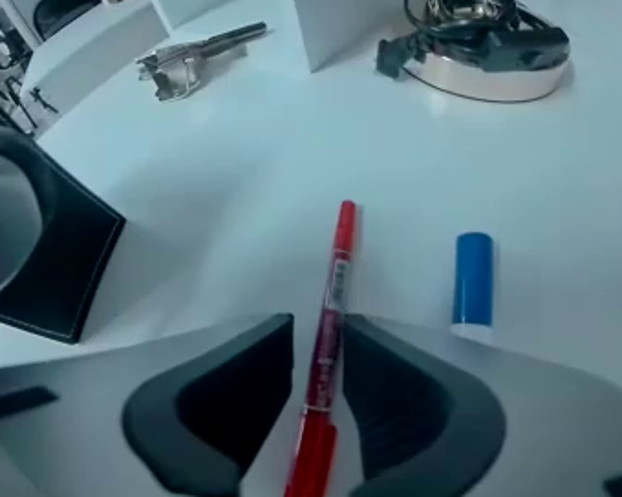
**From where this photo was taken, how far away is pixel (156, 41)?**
0.690 metres

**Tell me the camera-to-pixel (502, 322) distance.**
0.105 metres

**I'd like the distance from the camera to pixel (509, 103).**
0.145 metres

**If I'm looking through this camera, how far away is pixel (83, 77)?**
0.610 metres

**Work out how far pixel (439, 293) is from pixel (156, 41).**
1.074 metres

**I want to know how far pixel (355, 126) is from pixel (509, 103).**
0.111 metres

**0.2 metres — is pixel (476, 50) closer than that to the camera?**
Yep

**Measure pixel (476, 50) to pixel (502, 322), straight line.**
0.145 metres

